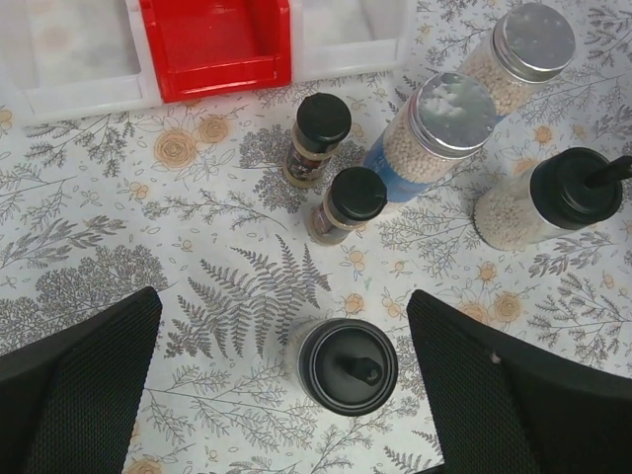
Seen from the camera, the red bin near <216, 43> lies at a depth of 424 mm.
The estimated distance from the red bin near <216, 43> to the spot at pixel <206, 142> is 107 mm.
Measured from the camera, the spot at pixel <423, 275> is 414 mm away.
